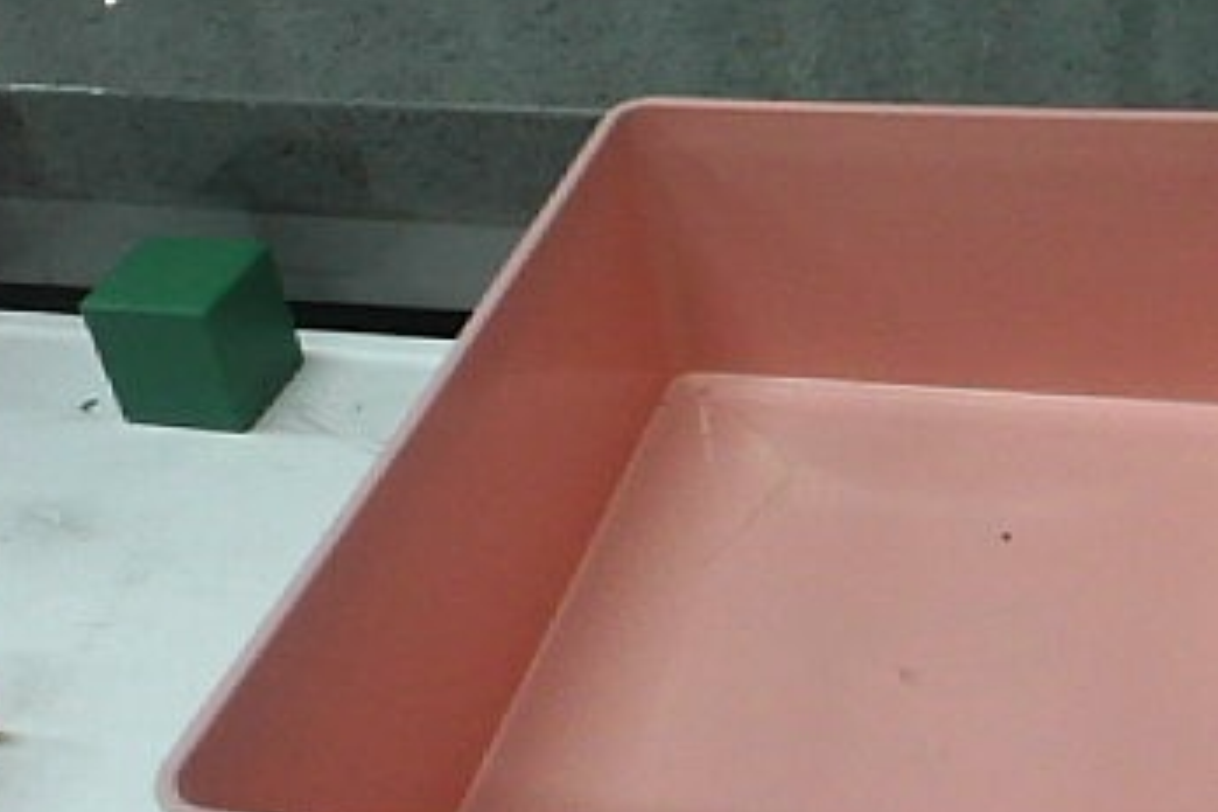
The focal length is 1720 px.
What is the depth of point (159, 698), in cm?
50.9
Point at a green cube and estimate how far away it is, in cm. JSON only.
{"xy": [194, 330], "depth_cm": 58.6}
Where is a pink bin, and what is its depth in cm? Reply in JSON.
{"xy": [908, 481], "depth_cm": 55.8}
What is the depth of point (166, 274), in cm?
60.3
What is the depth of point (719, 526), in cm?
54.4
